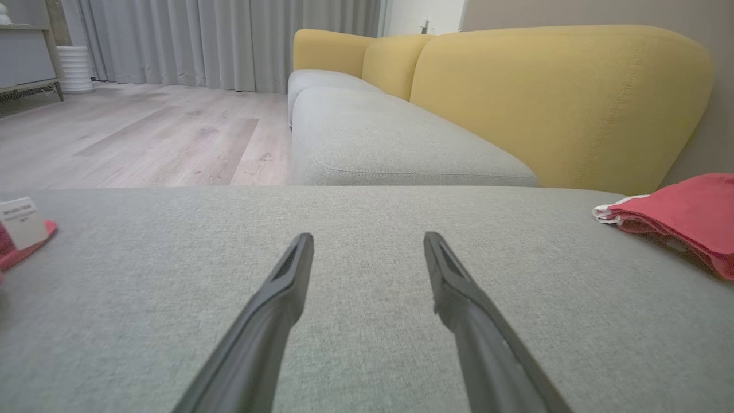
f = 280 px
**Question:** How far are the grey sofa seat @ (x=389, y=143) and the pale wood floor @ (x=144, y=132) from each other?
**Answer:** ~166.2cm

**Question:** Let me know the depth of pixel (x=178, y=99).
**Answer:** ~239.0cm

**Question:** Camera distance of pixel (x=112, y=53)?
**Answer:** ~269.1cm

